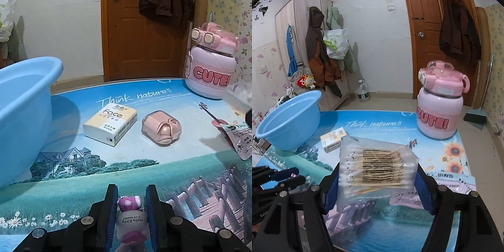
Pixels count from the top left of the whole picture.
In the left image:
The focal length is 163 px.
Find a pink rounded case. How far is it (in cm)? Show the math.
Pixel: (162, 130)
Edges: (145, 116), (177, 139)
Apparent size = √((177 - 145)² + (139 - 116)²) = 39 px
Real size ≈ 5.0 cm
Depth = focal length · real size / apparent size = 163 · 5.0 / 39 = 20.9 cm
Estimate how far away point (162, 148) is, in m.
0.201
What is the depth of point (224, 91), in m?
0.287
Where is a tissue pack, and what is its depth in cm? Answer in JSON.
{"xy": [110, 123], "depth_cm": 19.8}
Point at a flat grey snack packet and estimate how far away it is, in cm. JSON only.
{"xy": [248, 141], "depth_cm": 20.3}
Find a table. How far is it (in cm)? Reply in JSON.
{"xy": [79, 180], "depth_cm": 16.5}
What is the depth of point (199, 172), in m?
0.175
